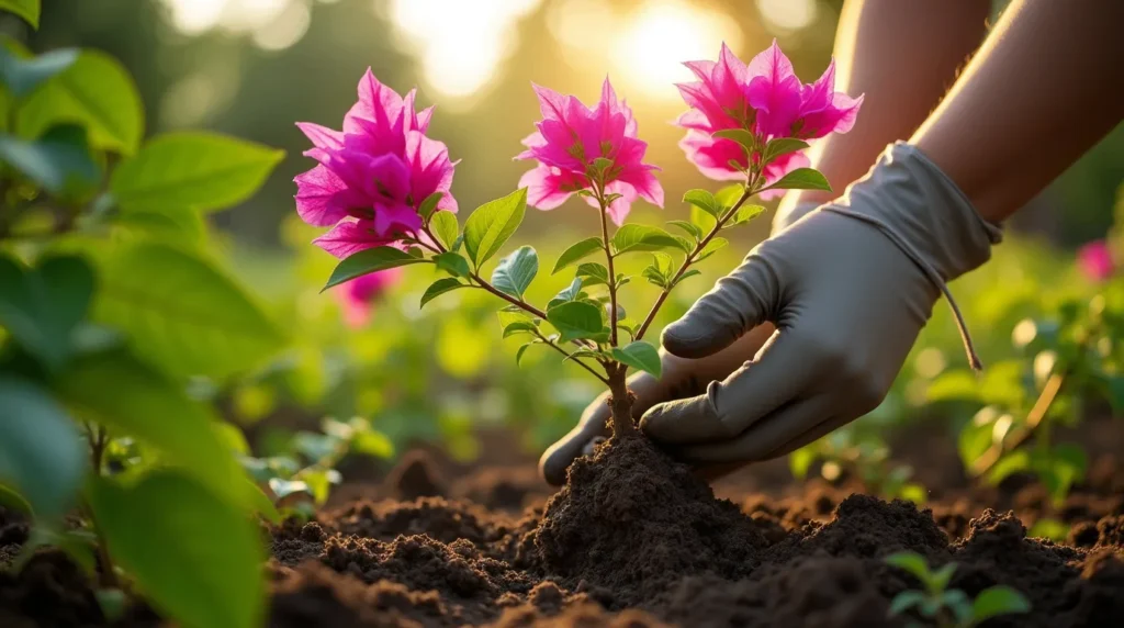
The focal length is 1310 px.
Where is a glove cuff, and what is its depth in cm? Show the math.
Position in the image: (921, 211)
Opposite edges: (867, 174), (986, 258)
Apparent size = sqrt((986 - 867)**2 + (258 - 174)**2) = 146 px
Actual size ~ 8.9 cm
Distance from the camera = focal length * actual size / apparent size = 1310 * 8.9 / 146 = 79.9 cm
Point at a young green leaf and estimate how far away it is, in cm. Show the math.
Position in the image: (182, 310)
Opposite edges: (97, 266), (272, 352)
Apparent size = sqrt((272 - 97)**2 + (352 - 266)**2) = 195 px
Actual size ~ 7.6 cm
Distance from the camera = focal length * actual size / apparent size = 1310 * 7.6 / 195 = 51.1 cm
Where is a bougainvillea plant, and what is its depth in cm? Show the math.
Position in the image: (583, 164)
Opposite edges: (318, 240), (849, 129)
Apparent size = sqrt((849 - 318)**2 + (240 - 129)**2) = 542 px
Actual size ~ 27.7 cm
Distance from the camera = focal length * actual size / apparent size = 1310 * 27.7 / 542 = 67.0 cm
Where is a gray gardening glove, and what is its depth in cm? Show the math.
Position in the image: (823, 315)
Opposite edges: (677, 456), (954, 187)
Apparent size = sqrt((954 - 677)**2 + (456 - 187)**2) = 386 px
Actual size ~ 22.3 cm
Distance from the camera = focal length * actual size / apparent size = 1310 * 22.3 / 386 = 75.7 cm
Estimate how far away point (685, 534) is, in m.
0.683
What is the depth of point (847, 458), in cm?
104.3
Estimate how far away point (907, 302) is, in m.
0.772
